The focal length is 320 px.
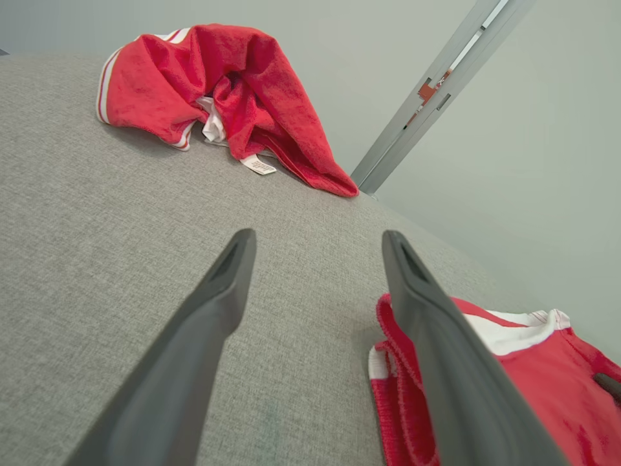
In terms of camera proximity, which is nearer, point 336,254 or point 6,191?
point 6,191

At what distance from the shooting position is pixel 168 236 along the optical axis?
0.660 ft

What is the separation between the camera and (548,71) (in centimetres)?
54.6

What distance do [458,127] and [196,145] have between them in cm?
54.3

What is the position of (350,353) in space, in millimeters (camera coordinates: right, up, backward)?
(27, -79, -210)

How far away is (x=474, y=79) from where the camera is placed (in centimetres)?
57.4

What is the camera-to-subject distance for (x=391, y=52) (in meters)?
0.569

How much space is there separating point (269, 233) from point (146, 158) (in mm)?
111

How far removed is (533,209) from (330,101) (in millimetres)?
514

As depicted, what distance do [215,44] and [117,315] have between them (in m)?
0.226

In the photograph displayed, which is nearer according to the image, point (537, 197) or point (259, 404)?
point (259, 404)

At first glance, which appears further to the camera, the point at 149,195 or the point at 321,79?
the point at 321,79

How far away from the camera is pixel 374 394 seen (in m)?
0.196

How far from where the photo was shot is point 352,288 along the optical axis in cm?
25.4

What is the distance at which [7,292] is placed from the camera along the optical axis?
0.139 m

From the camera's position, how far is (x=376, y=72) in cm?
59.2

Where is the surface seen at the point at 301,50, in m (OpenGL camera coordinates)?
(-0.017, 0.349, -0.588)

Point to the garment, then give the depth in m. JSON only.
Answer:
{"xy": [548, 388], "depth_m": 0.282}

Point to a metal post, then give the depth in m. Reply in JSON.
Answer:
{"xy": [431, 98], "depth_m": 0.604}
